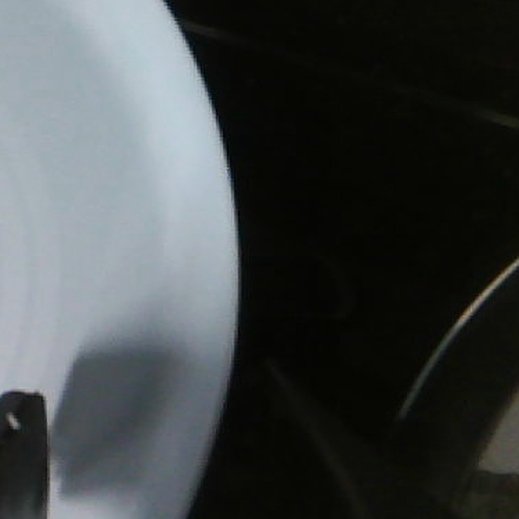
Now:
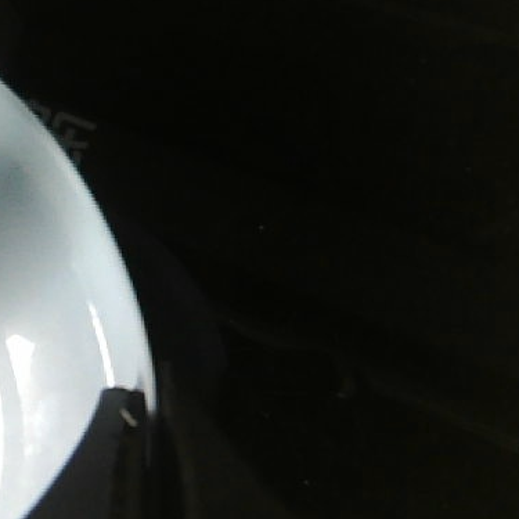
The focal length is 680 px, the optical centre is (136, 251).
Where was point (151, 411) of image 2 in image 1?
on the gripper
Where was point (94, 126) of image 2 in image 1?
out of view
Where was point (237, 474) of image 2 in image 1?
on the gripper
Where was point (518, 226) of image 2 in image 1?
out of view
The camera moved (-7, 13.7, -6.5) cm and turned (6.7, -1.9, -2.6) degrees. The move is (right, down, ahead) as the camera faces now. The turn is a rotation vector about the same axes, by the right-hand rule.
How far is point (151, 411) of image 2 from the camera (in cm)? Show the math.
In image 1: it moves with the camera, so can't triangulate
Depth by eye ≈ 10.2 cm
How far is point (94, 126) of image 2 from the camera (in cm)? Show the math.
In image 1: out of view, so can't triangulate
Depth by eye ≈ 20.0 cm
